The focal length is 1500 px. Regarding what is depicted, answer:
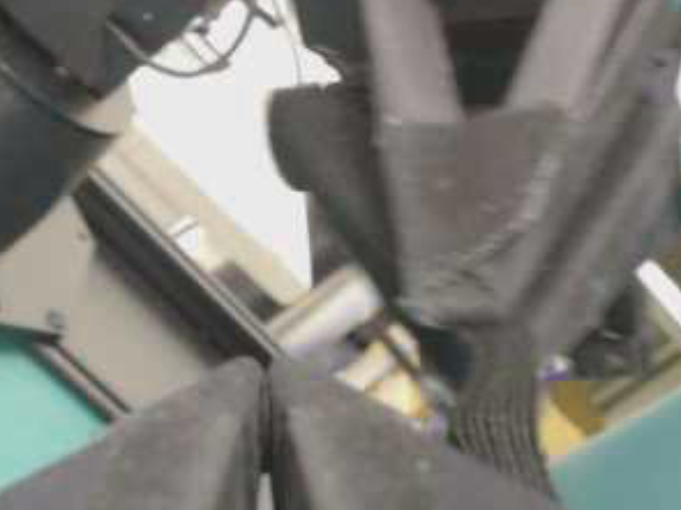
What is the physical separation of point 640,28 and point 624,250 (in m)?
0.03

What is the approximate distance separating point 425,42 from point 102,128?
1.351ft

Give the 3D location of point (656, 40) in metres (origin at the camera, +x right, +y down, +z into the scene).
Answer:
(0.038, -0.025, 0.183)

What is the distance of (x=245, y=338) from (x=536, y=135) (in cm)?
60.7

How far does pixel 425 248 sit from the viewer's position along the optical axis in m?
0.15

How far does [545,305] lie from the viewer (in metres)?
0.16

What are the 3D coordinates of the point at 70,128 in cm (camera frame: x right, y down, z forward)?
(-10.0, -4.7, 55.5)

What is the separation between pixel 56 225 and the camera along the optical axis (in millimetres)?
659

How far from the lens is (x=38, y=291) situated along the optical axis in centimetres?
60.7

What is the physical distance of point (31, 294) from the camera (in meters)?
0.60

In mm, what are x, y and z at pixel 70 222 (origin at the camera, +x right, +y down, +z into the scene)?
(-122, -15, 673)

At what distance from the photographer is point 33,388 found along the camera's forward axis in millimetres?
596

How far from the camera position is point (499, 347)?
0.15 m

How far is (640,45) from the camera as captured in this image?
17.6 centimetres

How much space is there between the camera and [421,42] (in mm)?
172

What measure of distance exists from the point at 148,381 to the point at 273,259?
0.39 m
